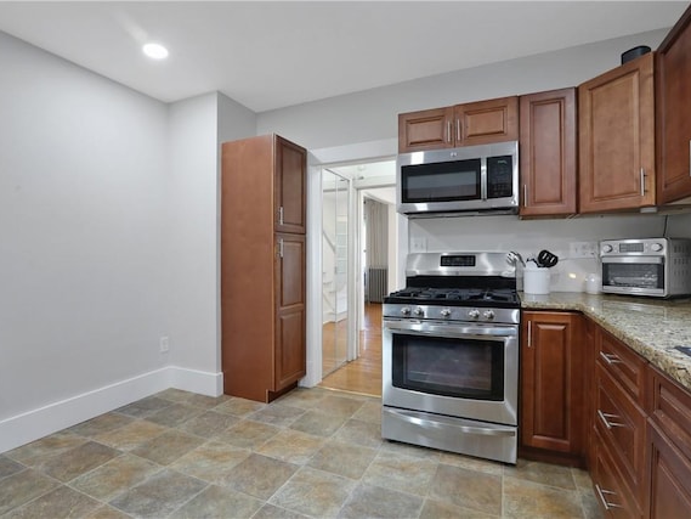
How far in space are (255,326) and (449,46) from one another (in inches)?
99.7

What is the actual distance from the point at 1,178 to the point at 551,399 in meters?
3.50

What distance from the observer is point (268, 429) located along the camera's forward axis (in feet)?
8.29

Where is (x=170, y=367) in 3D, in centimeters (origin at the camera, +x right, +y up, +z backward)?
(-161, -100, -335)

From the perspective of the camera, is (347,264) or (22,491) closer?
(22,491)

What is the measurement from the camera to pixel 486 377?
6.96 ft

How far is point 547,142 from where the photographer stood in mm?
2318

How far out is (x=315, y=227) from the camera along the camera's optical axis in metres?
3.41

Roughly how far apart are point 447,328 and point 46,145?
290 cm

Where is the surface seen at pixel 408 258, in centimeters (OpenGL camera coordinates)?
(50, 1, -288)

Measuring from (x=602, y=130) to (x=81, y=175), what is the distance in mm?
3477

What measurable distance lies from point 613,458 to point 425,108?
8.29 ft

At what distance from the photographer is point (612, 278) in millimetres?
2288

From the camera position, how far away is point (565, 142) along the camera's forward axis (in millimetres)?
2274

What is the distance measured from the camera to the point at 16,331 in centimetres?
230

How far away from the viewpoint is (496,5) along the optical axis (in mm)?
2092

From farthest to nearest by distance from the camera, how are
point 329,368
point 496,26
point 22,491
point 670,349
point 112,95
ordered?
1. point 329,368
2. point 112,95
3. point 496,26
4. point 22,491
5. point 670,349

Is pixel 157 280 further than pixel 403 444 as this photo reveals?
Yes

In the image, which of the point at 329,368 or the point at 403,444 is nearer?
the point at 403,444

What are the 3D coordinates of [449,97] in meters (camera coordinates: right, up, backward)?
(0.82, 1.26, -2.87)

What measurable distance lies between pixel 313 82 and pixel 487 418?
274 centimetres

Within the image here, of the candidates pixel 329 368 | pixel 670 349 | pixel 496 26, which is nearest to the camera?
pixel 670 349

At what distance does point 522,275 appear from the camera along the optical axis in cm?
260
